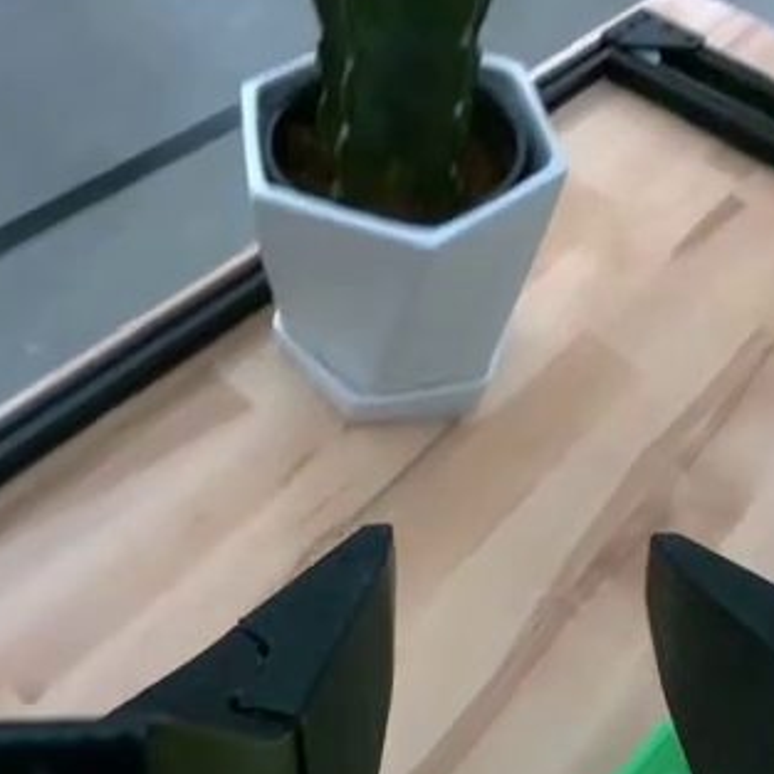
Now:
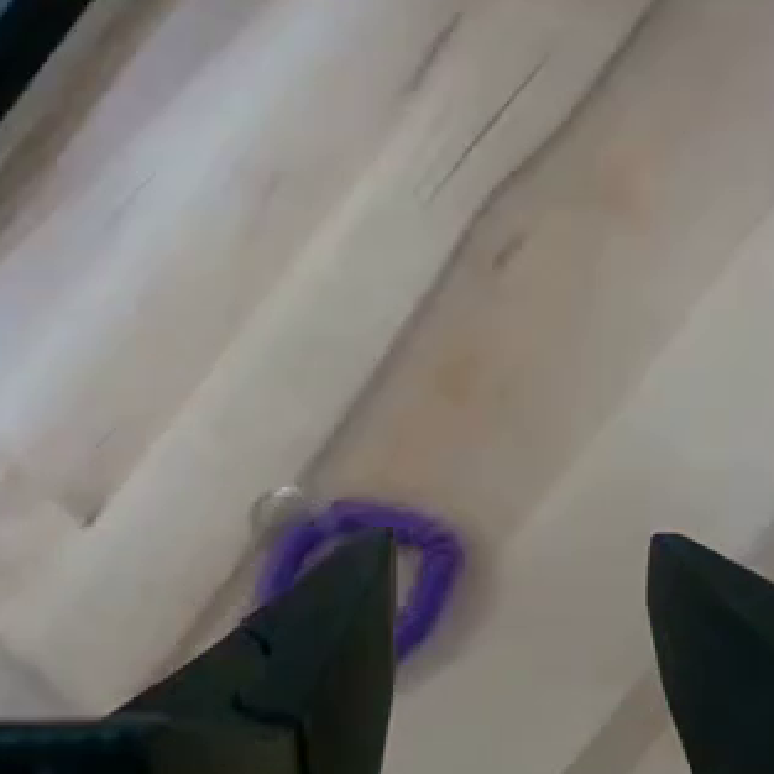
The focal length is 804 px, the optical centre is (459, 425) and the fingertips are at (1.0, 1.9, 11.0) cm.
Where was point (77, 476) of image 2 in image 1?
[29, 671]
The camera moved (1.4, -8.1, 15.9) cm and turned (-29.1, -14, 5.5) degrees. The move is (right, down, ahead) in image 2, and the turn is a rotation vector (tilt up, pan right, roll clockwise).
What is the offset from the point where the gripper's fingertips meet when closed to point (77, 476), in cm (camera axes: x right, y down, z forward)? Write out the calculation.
In image 1: (29, 671)
Lens distortion: small
With the camera's turn undone = (29, 671) rotated by (29.1, 14, -5.5) degrees = (271, 275)
Parallax in y = 275 - 476 = -201 px
Pixels from centre = 275 - 425 = -150 px
Depth = (focal length * move down - pixels from centre * move ahead) / parallax = (804 * (-8.1) - (-150) * 15.9) / (-201) = (-6512.4 - (-2385)) / (-201) = -4127.4 / (-201) = 20.5 cm
Right of the camera = (x - centre x) * depth / focal length = (77 - 459) * 20.5 / 804 = -9.7 cm
Down from the camera = (y - centre y) * depth / focal length = (476 - 425) * 20.5 / 804 = 1.3 cm
From the fingertips = (right, down, depth) - fingertips = (-9.7, 1.3, 20.5) - (1.0, 1.9, 11.0) = (-10.7, -0.6, 9.5) cm
Between the fingers? no
